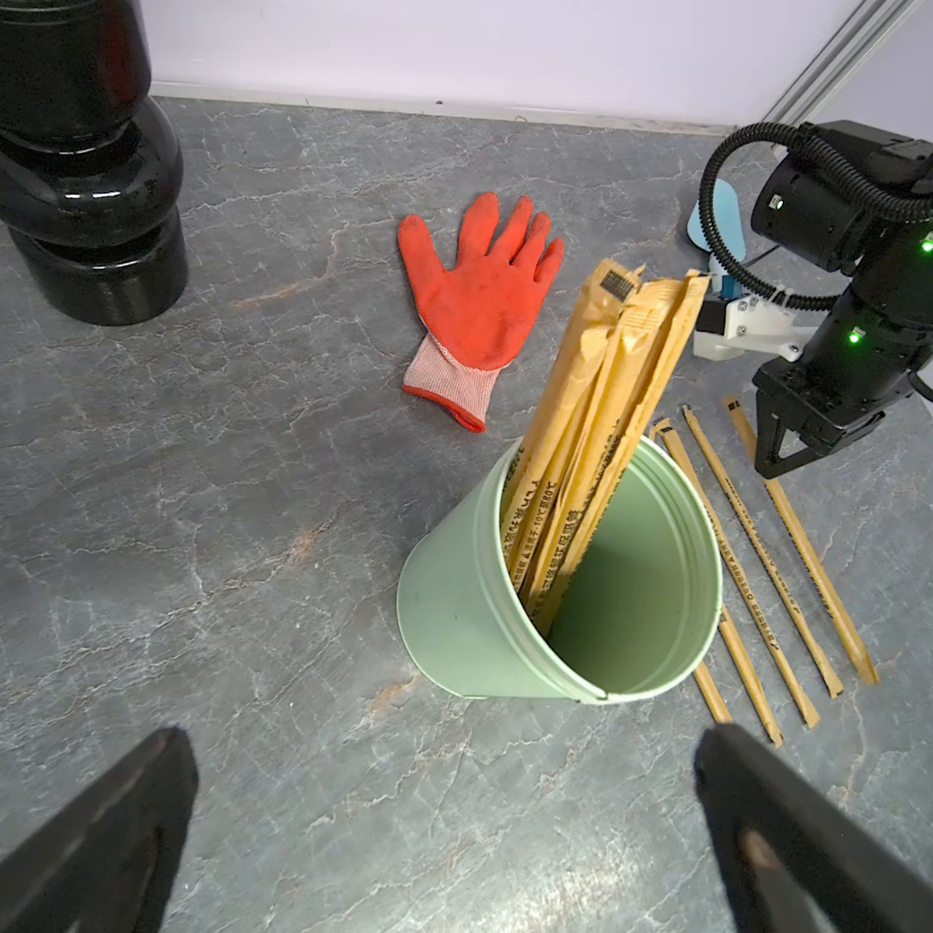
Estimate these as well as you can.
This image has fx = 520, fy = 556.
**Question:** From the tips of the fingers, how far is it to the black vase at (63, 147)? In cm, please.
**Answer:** I'd put it at 29cm.

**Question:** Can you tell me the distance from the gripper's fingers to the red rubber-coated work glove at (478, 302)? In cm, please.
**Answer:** 37cm in a straight line.

